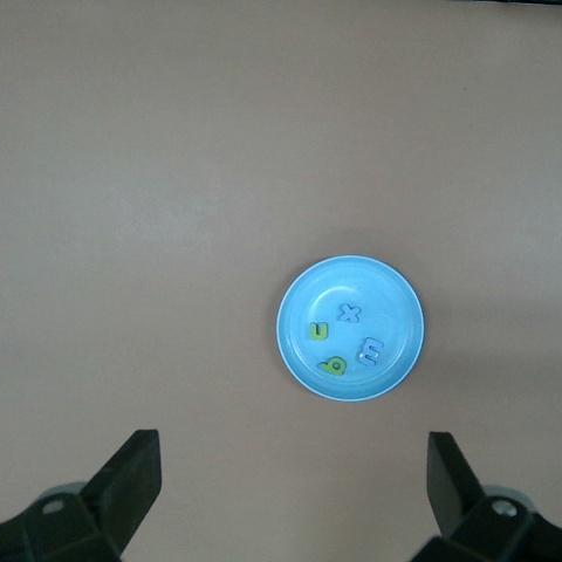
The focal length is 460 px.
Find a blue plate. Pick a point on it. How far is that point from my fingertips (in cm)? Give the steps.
Where the fingertips would meet: at (293, 457), depth ~ 16.4 cm
Blue plate: at (350, 328), depth ~ 63.8 cm
Ahead = object depth - fingertip depth = 63.8 - 16.4 = 47.4 cm
Right of the fingertips ~ 5.0 cm
Down from the fingertips ~ -0.3 cm
Distance = sqrt(ahead**2 + right**2 + down**2) = sqrt(47.4**2 + 5.0**2 + (-0.3)**2) = 47.7 cm
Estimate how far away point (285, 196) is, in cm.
63.1
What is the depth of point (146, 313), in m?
0.640
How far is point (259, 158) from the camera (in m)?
0.627
